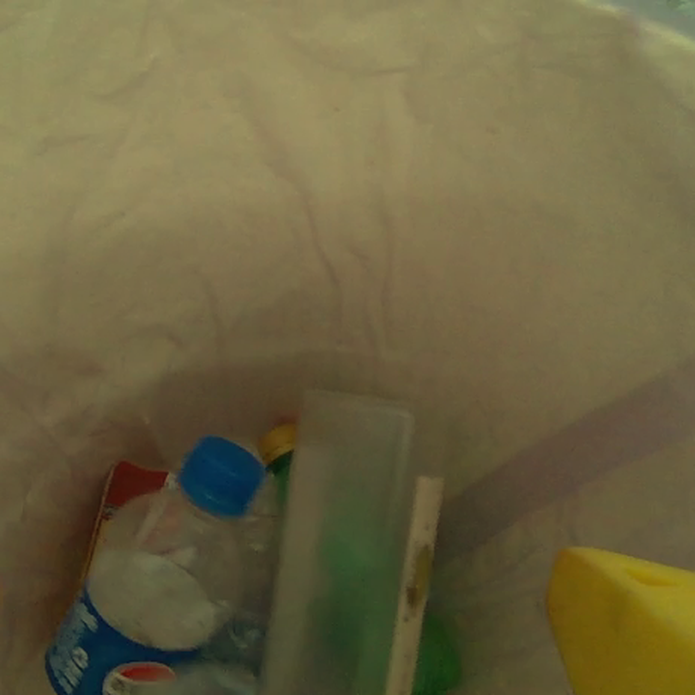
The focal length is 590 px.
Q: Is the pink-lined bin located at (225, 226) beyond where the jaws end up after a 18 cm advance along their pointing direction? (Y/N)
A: N.
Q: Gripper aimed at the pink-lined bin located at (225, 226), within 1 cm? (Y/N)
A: N.
